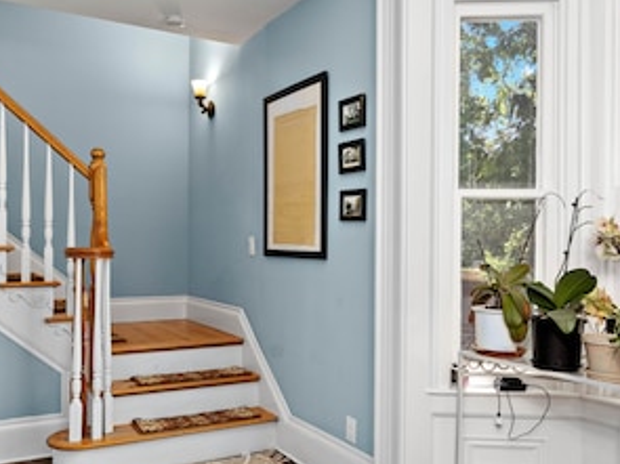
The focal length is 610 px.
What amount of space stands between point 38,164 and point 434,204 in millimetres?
2991

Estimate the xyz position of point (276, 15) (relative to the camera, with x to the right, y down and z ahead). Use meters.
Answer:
(-0.20, -1.25, 3.55)

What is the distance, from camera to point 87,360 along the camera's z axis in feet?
9.92

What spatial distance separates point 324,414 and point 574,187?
5.10 feet

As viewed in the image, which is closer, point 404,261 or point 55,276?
point 404,261

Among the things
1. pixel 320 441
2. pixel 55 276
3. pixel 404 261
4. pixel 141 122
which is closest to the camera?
pixel 404 261

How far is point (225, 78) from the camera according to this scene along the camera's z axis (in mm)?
4255

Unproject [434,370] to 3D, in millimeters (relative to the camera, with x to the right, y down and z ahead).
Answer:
(525, 594, 2631)

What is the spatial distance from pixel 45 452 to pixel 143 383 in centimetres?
65

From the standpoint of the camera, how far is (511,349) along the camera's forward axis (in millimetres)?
2248

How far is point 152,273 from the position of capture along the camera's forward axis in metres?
4.78

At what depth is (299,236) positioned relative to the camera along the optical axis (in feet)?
10.8

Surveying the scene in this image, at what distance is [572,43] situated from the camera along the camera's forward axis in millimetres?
2590

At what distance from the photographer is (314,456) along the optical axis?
3060mm

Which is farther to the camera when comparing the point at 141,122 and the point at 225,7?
the point at 141,122

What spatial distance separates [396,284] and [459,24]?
3.80 ft

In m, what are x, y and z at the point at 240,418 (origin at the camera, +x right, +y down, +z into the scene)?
(-0.38, 1.03, 3.33)

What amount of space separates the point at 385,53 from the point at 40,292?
86.7 inches

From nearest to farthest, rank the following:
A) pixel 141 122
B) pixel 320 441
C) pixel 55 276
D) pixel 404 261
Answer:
pixel 404 261, pixel 320 441, pixel 55 276, pixel 141 122

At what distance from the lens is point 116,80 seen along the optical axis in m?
4.64

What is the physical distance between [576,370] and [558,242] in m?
0.68

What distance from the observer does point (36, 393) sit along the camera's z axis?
3.27 meters

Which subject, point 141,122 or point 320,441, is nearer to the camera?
point 320,441
